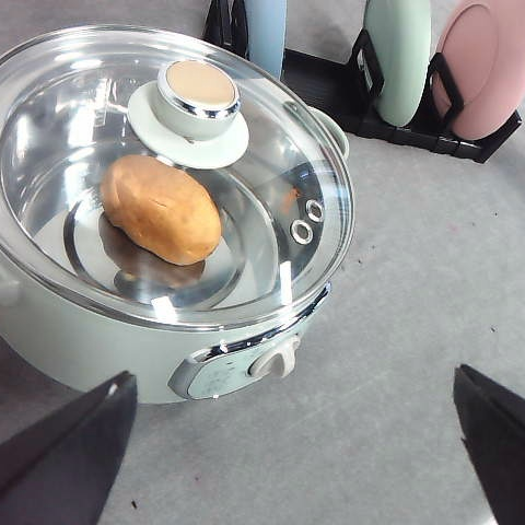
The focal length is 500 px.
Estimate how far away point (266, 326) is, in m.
0.29
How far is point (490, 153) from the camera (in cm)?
71.1
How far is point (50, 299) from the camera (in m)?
0.25
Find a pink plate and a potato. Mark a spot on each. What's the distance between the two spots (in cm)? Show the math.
Pink plate: pixel (489, 44), depth: about 58.9 cm
Potato: pixel (165, 212), depth: about 34.1 cm
Difference across the image: about 38.5 cm
Depth difference = 58.9 - 34.1 = 24.8 cm
Straight-line distance = sqrt(difference across the image^2 + depth difference^2) = sqrt(38.5^2 + 24.8^2) = 45.8 cm
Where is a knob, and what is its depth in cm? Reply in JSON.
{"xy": [278, 361], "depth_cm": 31.7}
